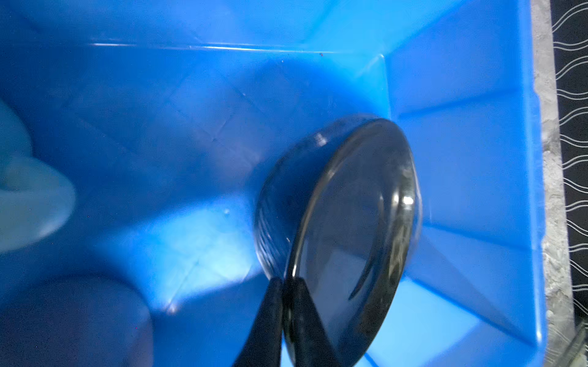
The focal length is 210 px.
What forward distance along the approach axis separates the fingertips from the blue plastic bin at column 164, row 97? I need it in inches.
Around 3.0 inches.
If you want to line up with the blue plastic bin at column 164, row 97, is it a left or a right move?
Left.
